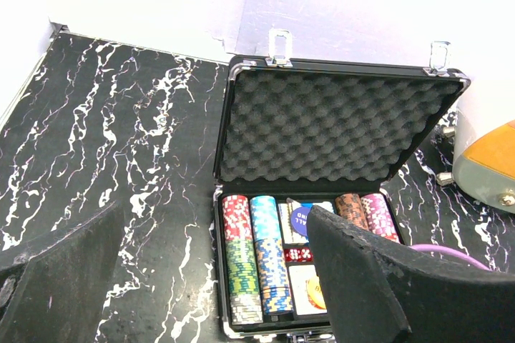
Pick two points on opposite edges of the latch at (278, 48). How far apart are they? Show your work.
Physical size ≈ 3.9 cm
Endpoints: (278, 29), (278, 66)
Apparent size = 66 - 29 = 37 px
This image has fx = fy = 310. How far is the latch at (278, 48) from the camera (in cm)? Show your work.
Distance from the camera = focal length * physical size / apparent size = 310 * 3.9 / 37 = 32.7 cm
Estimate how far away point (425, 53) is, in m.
0.59
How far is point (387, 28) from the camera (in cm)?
56.3
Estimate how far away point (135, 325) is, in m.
0.41
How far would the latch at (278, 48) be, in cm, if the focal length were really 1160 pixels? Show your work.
Distance from the camera = focal length * physical size / apparent size = 1160 * 3.9 / 37 = 122.3 cm
